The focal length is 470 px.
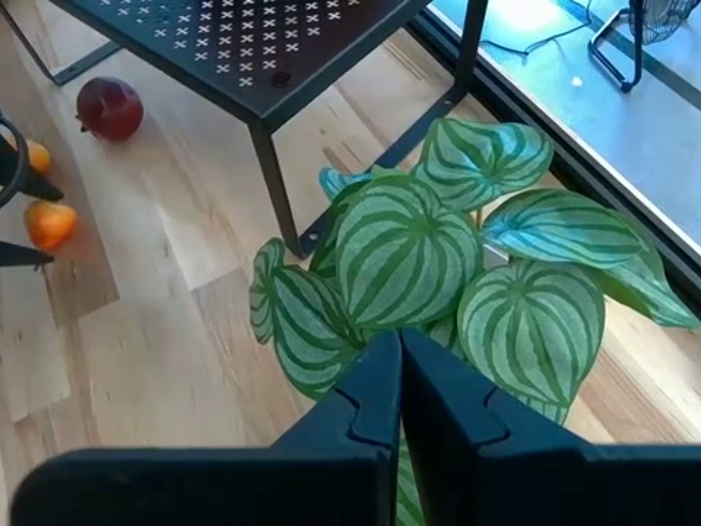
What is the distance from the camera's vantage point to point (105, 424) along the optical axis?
0.930 feet

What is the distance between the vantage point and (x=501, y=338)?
0.565 ft

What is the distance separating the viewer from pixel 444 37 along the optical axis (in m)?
0.425

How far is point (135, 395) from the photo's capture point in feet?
0.957

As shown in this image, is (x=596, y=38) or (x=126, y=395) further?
(x=596, y=38)

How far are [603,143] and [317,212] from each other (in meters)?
1.436

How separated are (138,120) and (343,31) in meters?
0.232

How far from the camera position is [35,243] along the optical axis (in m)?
0.345

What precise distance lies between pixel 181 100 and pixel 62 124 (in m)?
0.105

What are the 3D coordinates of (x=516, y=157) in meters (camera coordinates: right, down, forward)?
(0.064, -0.041, 0.182)

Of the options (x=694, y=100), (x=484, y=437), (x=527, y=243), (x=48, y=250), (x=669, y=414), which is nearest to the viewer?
(x=484, y=437)

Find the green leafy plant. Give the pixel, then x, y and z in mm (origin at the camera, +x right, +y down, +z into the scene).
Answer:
(469, 278), at (44, 6, 174)

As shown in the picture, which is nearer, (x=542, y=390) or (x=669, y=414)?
(x=542, y=390)

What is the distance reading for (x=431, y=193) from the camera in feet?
0.592

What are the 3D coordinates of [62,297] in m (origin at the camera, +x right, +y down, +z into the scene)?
(-0.199, 0.024, 0.329)

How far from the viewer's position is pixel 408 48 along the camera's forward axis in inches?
17.47

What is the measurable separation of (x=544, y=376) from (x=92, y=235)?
0.325 metres

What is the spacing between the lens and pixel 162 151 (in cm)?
39.4
